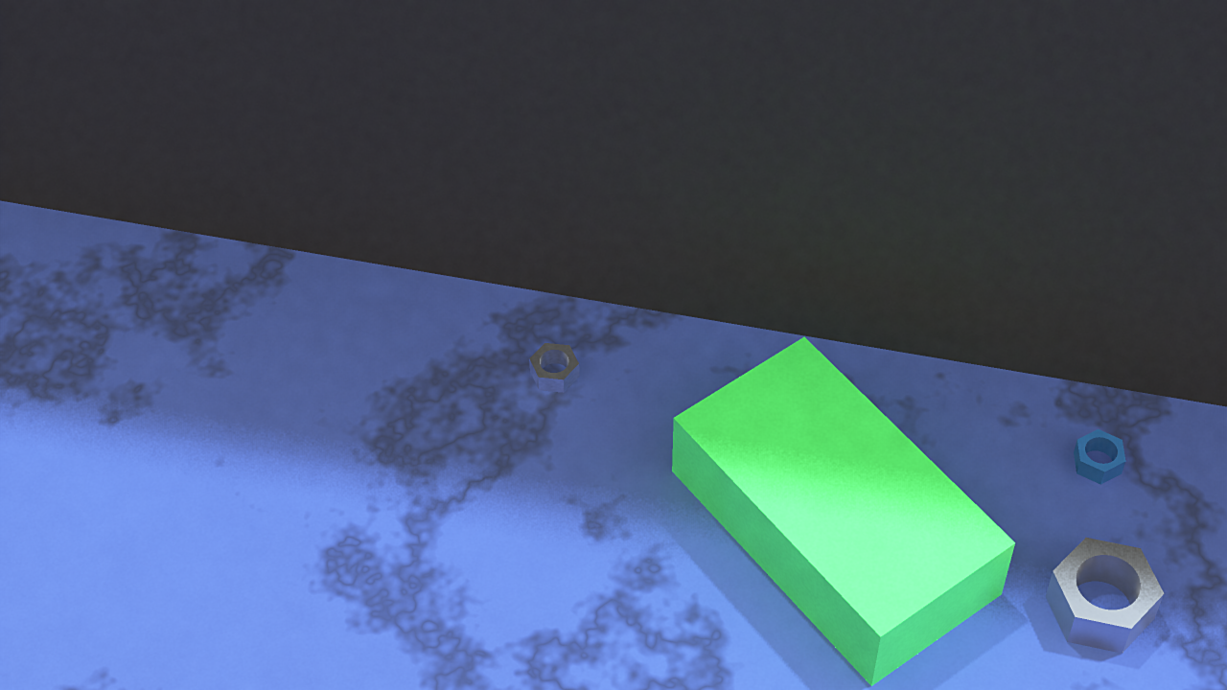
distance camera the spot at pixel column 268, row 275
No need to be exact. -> ~492mm
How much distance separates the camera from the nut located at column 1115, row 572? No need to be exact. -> ~436mm
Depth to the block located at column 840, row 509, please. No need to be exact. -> ~428mm
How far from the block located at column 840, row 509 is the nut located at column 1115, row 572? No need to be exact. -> ~59mm
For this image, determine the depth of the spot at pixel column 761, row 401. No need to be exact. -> ~445mm
